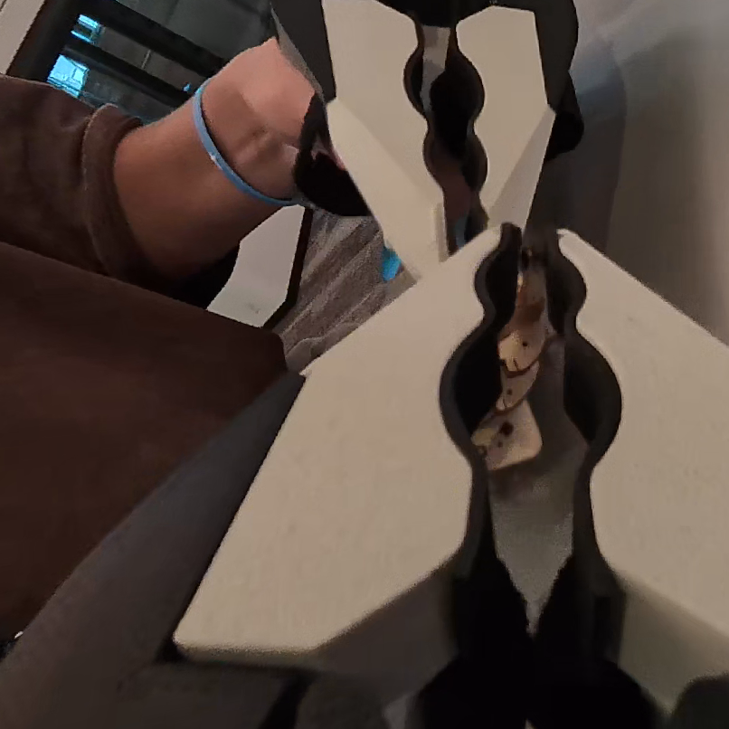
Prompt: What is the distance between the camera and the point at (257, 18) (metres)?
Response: It's about 3.978 metres away.

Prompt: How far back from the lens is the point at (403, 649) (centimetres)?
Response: About 7.1 centimetres.

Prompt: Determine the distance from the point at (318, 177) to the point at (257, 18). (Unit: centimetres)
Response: Roughly 416.4 centimetres.

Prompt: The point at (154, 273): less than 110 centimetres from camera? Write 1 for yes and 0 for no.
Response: 1

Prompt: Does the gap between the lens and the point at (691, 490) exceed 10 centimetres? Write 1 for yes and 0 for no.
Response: 0

